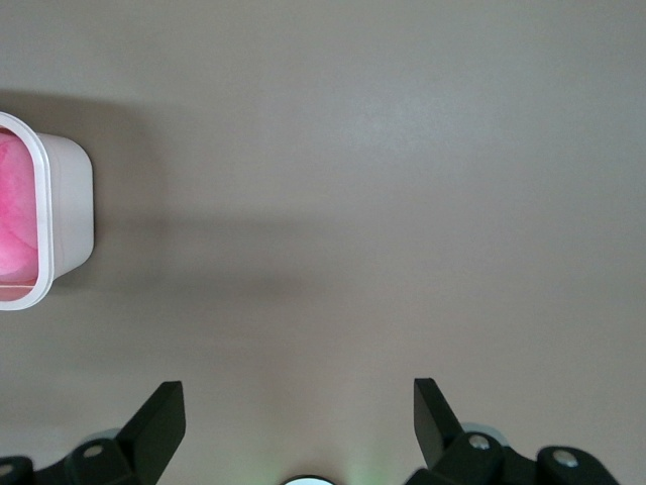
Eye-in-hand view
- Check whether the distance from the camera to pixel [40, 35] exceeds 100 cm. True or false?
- false
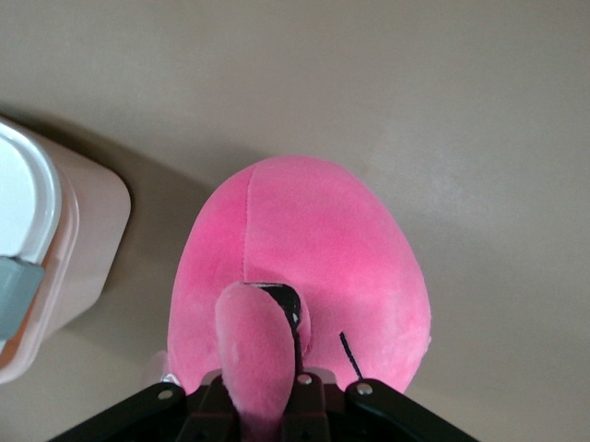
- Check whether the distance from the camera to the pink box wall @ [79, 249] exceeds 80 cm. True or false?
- false
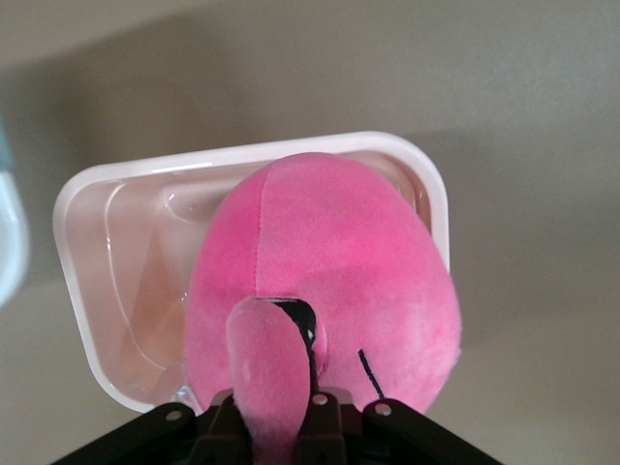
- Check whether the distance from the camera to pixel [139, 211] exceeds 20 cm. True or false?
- true
